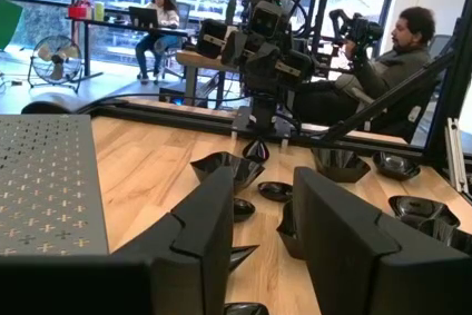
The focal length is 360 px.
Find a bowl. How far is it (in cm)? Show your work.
Pixel: (340, 164)
Opposite edges: (316, 164), (369, 167)
Size in pixels = sqrt((369 - 316)^2 + (167 - 164)^2) = 53 px
True size ≈ 9.1 cm
Distance = focal length * true size / size in pixels = 360 * 9.1 / 53 = 61.8 cm
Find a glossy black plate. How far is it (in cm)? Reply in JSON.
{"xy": [397, 168], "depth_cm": 66.5}
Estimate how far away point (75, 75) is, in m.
4.410
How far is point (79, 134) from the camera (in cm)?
31.7
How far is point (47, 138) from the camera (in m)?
0.296
